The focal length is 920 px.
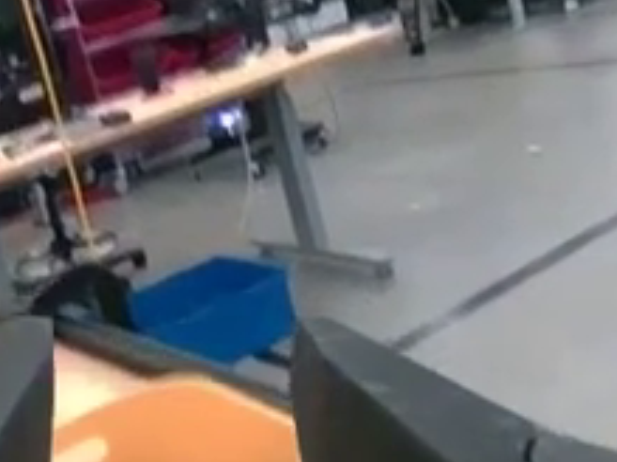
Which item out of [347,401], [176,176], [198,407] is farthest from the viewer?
[176,176]

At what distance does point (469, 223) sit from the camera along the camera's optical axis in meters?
3.454

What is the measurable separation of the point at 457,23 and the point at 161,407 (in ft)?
19.635

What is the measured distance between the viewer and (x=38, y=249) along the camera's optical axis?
12.236 feet

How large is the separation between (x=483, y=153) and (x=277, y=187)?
896 mm

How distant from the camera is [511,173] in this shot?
3.882 m

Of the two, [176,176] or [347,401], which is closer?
[347,401]

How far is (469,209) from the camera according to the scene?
11.769 feet

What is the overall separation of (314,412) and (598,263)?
2908mm

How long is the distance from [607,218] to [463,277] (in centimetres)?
53.6

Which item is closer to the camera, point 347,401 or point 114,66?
point 347,401

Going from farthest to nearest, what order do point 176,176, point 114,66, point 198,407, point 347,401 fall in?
point 176,176
point 114,66
point 198,407
point 347,401

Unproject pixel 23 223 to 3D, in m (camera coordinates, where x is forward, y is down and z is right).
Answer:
(3.872, -0.027, -1.241)

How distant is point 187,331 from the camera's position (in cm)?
263.7

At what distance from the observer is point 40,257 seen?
3612 millimetres

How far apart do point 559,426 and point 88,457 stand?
71.90 inches

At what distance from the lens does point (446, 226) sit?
3.475m

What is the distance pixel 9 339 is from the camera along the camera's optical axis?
0.094 m

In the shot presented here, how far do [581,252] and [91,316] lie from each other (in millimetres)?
2396

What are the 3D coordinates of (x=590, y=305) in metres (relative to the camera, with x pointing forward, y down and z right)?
(2.635, 0.192, 0.705)

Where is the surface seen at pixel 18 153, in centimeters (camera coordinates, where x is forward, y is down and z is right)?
(251.3, -22.0, -82.4)

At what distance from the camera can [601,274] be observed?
2.808m

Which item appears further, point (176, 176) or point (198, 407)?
point (176, 176)
